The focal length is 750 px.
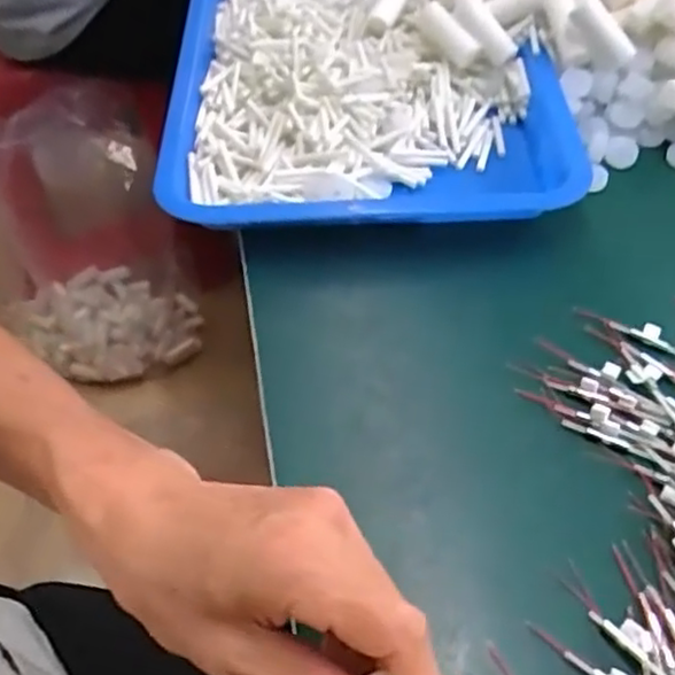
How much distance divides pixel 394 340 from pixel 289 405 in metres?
0.070

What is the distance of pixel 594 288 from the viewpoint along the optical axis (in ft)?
1.393

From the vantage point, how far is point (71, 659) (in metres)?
0.460

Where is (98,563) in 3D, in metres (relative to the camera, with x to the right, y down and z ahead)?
(-0.085, 0.080, 0.270)

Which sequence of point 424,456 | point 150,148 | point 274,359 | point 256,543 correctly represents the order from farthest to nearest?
1. point 150,148
2. point 274,359
3. point 424,456
4. point 256,543

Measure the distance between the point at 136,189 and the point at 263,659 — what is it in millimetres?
988

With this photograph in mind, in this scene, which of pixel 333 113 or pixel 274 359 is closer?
pixel 274 359

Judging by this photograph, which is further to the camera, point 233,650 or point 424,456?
point 424,456

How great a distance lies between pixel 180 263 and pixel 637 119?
90.2cm

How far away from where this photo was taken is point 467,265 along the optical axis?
0.449 metres

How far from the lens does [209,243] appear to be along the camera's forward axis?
1.242m

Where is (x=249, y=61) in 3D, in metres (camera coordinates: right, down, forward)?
(-0.063, -0.199, 0.529)

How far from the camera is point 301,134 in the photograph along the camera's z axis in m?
0.480

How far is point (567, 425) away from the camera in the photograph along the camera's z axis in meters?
0.373

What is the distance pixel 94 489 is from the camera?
285mm

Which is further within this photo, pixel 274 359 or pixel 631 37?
pixel 631 37

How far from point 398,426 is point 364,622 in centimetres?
15.3

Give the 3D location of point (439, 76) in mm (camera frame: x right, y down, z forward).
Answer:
(72, -185, 521)

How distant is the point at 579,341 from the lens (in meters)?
0.401

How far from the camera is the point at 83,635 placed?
0.478 m

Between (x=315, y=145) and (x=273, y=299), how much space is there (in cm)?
11.0

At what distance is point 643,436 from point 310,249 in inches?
8.42

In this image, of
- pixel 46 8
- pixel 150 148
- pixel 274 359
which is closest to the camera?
pixel 274 359
